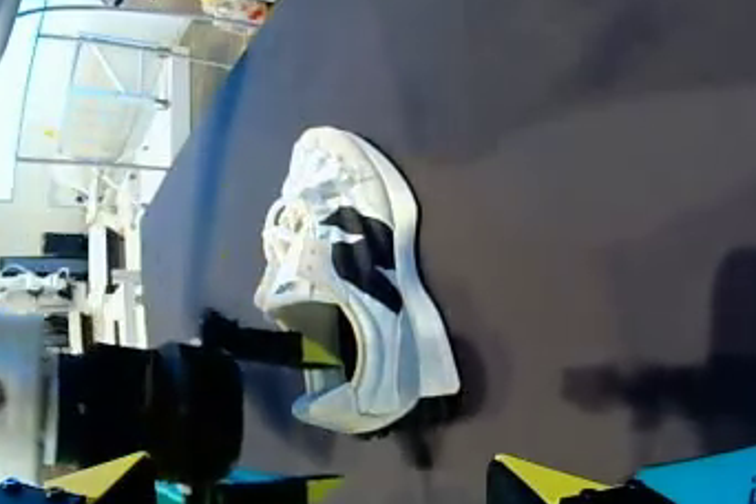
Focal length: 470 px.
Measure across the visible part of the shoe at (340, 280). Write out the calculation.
Actual size ≈ 13.2 cm
Opposite edges: (255, 301), (416, 263)
Size in the image = √((416 − 255)² + (301 − 263)²) = 165 px
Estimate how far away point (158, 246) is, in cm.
104.0
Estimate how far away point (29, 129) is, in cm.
329.0
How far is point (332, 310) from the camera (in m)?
0.361
